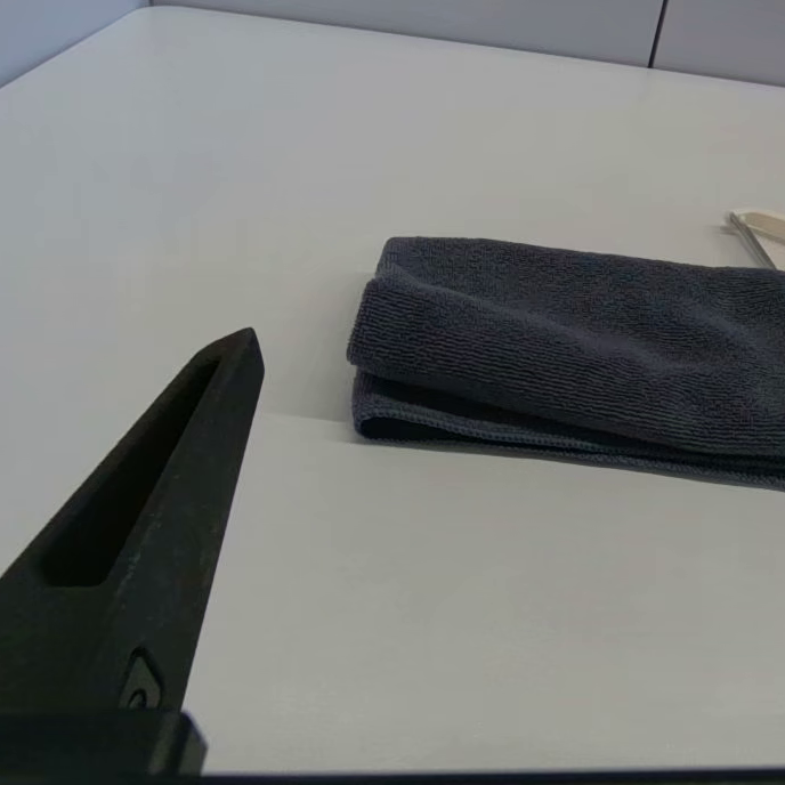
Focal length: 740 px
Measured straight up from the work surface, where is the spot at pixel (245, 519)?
approximately 0mm
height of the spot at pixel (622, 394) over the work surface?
approximately 17mm
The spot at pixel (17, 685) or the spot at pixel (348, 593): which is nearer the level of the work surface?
the spot at pixel (348, 593)
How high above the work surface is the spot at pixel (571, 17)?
approximately 28mm
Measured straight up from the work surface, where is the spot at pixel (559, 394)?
approximately 17mm
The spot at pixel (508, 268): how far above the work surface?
approximately 24mm
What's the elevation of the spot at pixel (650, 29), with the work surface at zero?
approximately 27mm
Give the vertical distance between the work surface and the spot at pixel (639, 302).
approximately 22mm
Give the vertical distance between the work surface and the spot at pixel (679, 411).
approximately 15mm
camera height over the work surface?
approximately 180mm
